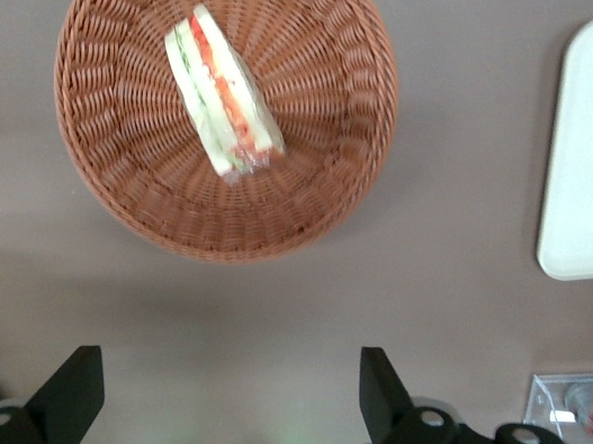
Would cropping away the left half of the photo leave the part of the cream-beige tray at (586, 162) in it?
yes
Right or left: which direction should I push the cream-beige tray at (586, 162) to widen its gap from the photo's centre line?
right
